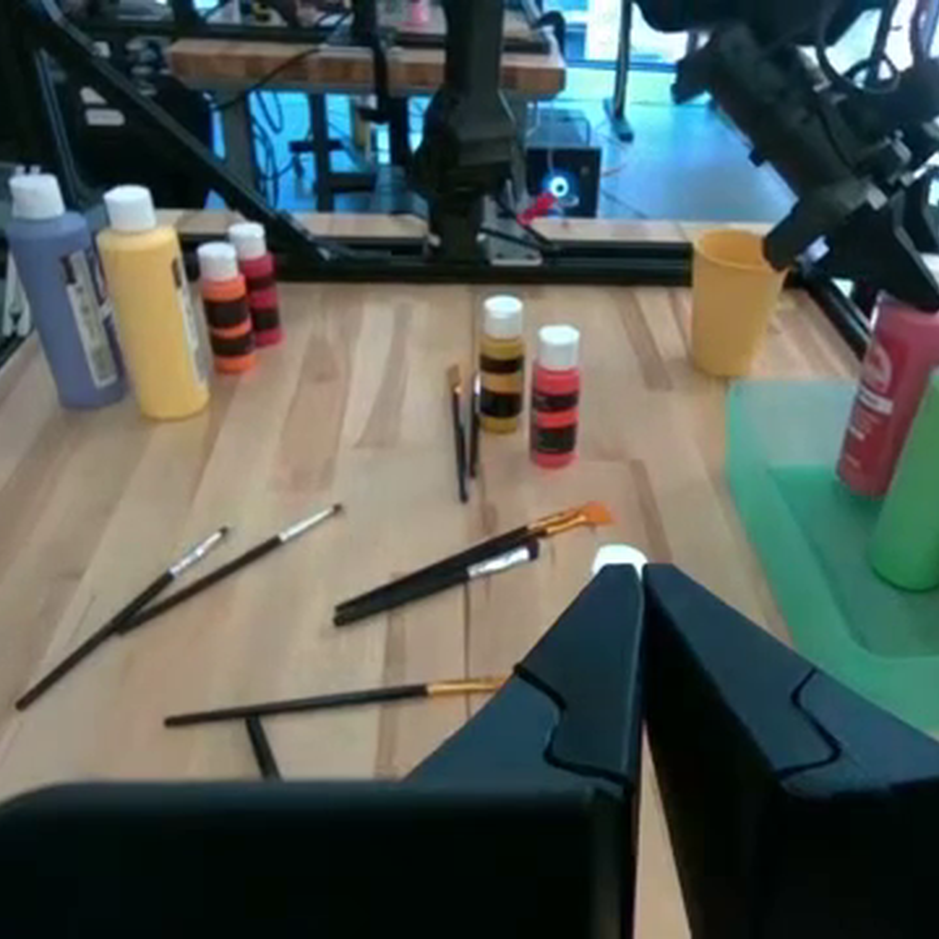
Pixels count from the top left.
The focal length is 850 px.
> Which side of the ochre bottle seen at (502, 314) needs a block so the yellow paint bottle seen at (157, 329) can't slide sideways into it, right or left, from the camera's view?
left
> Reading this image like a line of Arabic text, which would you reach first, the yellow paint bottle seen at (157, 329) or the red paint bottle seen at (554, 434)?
the red paint bottle
